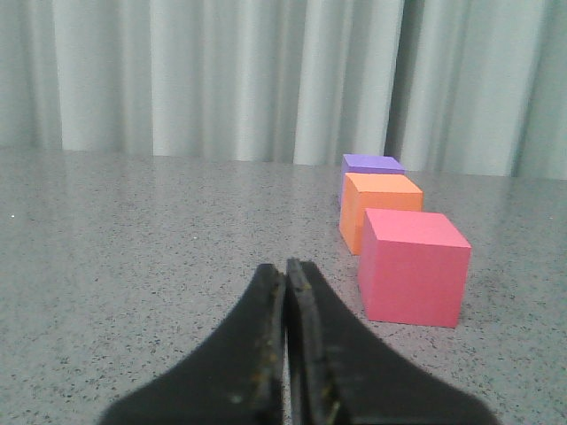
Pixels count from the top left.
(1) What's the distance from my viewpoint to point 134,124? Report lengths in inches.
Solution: 28.4
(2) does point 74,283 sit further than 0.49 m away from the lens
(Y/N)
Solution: N
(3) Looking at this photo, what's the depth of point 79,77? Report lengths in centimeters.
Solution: 67.0
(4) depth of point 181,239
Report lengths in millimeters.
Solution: 404
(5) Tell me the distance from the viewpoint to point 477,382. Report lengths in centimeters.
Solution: 24.7
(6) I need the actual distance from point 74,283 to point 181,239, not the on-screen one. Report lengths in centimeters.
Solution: 10.4
